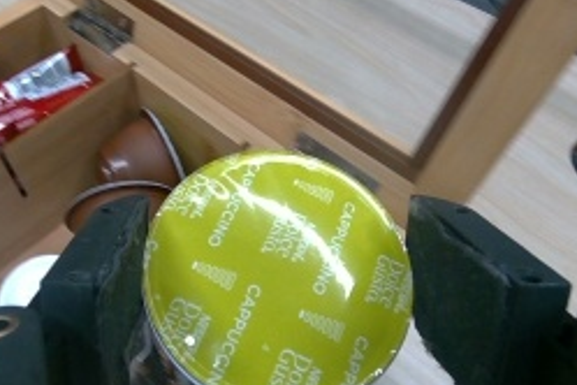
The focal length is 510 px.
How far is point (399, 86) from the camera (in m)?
0.33
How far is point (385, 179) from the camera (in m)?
0.18
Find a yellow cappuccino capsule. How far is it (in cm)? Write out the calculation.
Position in the image: (276, 291)
Edge pixels: (144, 282), (411, 282)
Apparent span = 411 - 144 = 267 px
True span ≈ 4.5 cm
Distance = focal length · true span / apparent span = 510 · 4.5 / 267 = 8.6 cm
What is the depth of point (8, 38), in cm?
24.8
